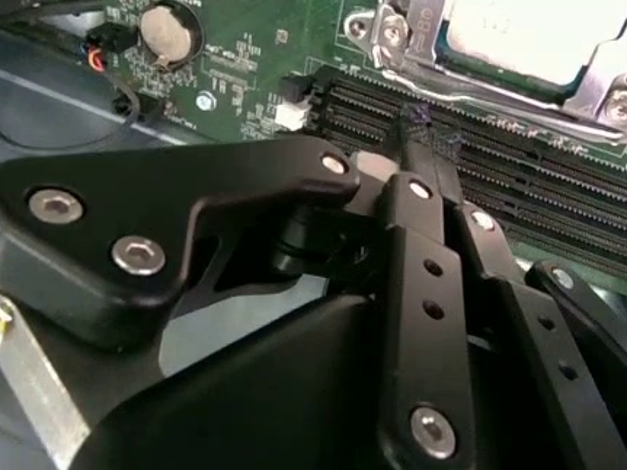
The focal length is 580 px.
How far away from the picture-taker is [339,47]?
183mm

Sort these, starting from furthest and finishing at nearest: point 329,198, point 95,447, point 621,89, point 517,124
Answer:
point 517,124 > point 621,89 > point 329,198 > point 95,447

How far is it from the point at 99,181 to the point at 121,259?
0.050 ft

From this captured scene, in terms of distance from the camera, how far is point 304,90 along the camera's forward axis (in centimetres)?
18.2

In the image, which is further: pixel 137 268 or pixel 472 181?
pixel 472 181

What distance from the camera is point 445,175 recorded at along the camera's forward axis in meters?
0.134

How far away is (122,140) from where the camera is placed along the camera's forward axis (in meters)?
0.225

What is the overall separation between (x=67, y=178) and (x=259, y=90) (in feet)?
0.440

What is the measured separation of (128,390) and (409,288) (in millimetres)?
39

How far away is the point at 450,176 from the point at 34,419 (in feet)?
0.318

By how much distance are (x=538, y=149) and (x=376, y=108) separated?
2.12 inches

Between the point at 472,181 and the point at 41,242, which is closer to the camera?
the point at 41,242

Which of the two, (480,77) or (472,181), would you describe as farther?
(472,181)

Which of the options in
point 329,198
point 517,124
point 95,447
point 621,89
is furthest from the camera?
point 517,124

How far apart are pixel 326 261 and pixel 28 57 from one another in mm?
205

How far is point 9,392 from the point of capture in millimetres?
82

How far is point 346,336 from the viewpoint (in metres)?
0.082

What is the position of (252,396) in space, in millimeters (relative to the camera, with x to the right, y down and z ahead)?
(-7, 18, 68)

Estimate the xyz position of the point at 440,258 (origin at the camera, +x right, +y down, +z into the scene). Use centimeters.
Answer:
(2.1, 0.4, 9.5)

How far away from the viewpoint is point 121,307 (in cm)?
6.9

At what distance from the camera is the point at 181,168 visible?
0.091 metres

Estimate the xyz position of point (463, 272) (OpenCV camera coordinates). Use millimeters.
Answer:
(28, 7, 107)

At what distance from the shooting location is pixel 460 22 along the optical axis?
155mm
